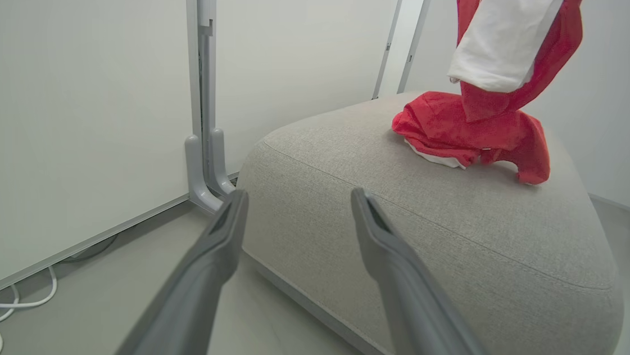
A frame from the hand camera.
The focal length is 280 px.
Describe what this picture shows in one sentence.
A gripper's two grey fingers reach towards a rounded grey upholstered seat with red and white fabric on it, beside white panels with grey posts.

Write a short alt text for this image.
Red and white fabric on a grey upholstered seat, seen from a gripper's camera.

How far away from the viewer does the seat seen at (426, 230) sit in cm? Number only.
32.9

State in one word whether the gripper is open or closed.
Open

camera to pixel (188, 142) distance pls
In cm, please. Number only.
66.3

